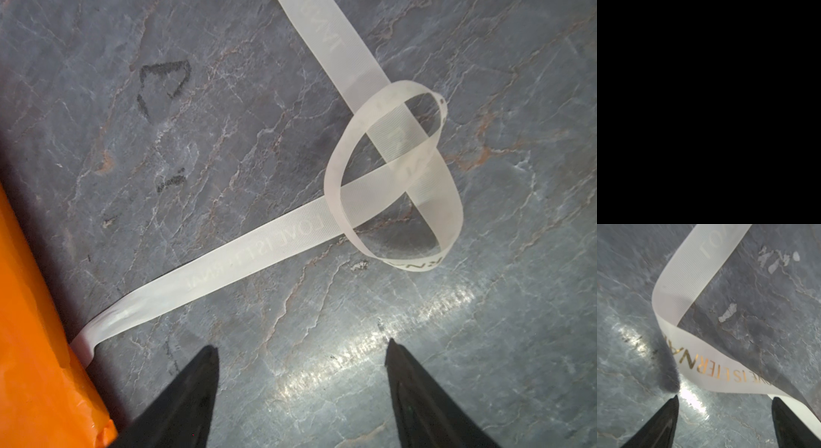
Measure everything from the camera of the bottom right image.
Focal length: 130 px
Query: how far left or right do the fingers have to go to be in line with the lettered ribbon @ (688, 282)
a: 2.2 centimetres left
b: 2.2 centimetres right
Result: a: 2.2 centimetres left
Query: To aim the TCP right at the lettered ribbon @ (688, 282), is that up or down in the image?
a: down
b: up
Result: b: up
Query: how far ahead along the gripper direction is the lettered ribbon @ (688, 282)
a: 13.1 centimetres
b: 3.0 centimetres
c: 8.0 centimetres
d: 4.9 centimetres
Result: b: 3.0 centimetres
